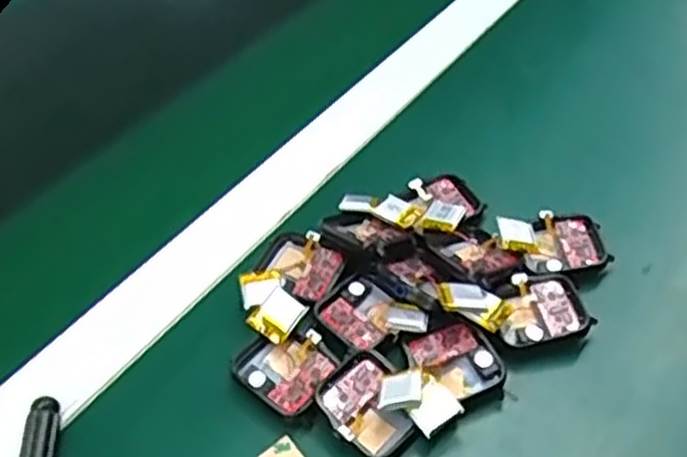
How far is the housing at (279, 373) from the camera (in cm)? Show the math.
Endpoints: (317, 330), (259, 399)
True size ≈ 4.1 cm
Size in the image = sqrt((317 - 259)^2 + (399 - 330)^2) = 90 px
Focal length ≈ 780 px
Distance = focal length * true size / size in the image = 780 * 4.1 / 90 = 35.5 cm
